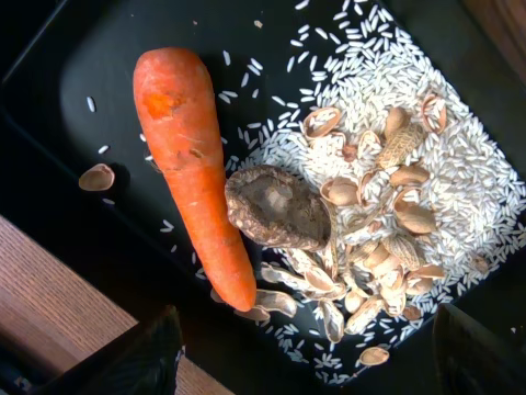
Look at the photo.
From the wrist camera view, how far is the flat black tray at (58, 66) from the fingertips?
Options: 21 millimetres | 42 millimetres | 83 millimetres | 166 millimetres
166 millimetres
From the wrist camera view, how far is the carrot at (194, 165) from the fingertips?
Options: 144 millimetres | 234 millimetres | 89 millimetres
89 millimetres
